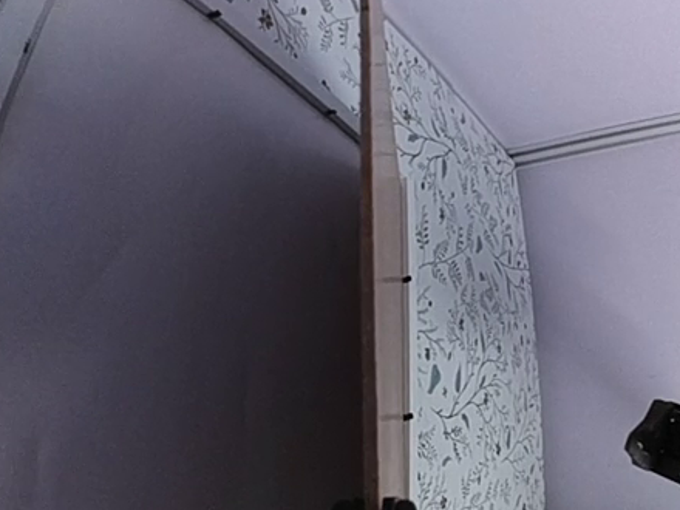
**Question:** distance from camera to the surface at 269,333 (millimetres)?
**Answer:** Approx. 277 millimetres.

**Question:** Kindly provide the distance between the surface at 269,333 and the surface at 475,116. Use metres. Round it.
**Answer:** Approx. 0.61 metres.

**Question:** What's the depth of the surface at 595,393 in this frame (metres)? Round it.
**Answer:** Approx. 0.79 metres.

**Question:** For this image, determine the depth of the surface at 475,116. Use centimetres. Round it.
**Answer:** Approx. 77 centimetres.

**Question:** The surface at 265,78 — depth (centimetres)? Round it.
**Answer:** Approx. 31 centimetres.

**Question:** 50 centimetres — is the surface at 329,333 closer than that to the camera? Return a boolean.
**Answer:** True

